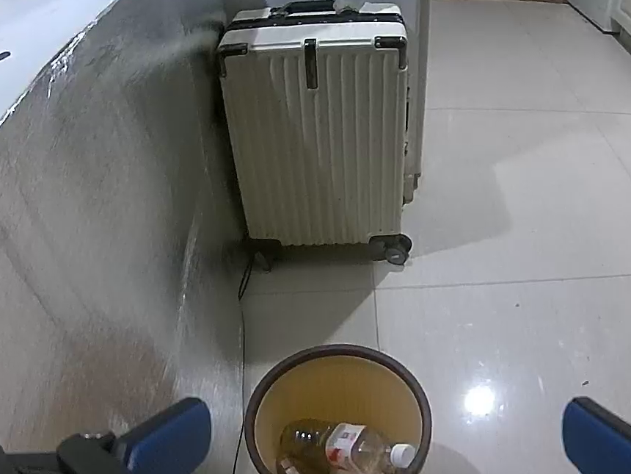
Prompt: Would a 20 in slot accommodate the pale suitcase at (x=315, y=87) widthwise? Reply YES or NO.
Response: YES.

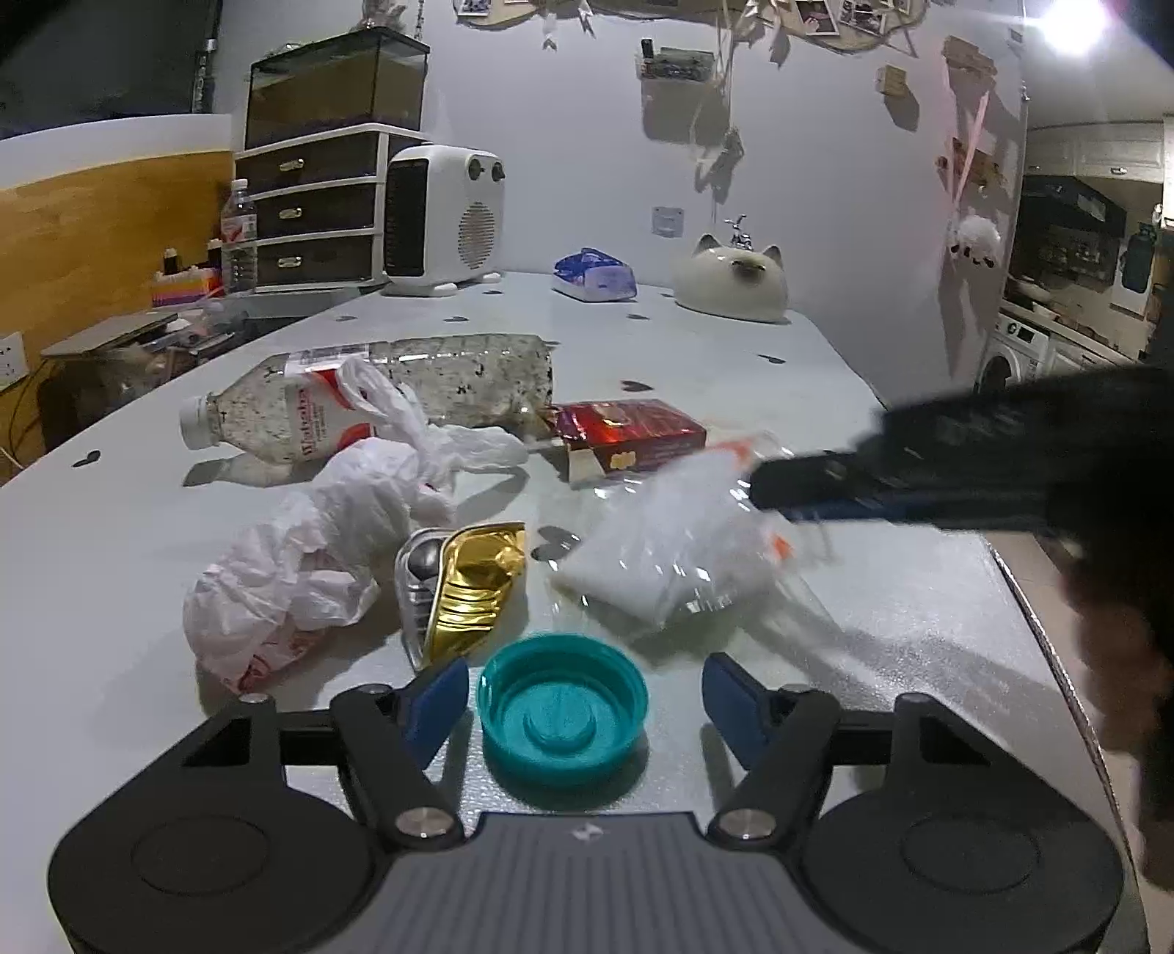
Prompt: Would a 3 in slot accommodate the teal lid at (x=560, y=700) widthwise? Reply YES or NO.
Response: YES.

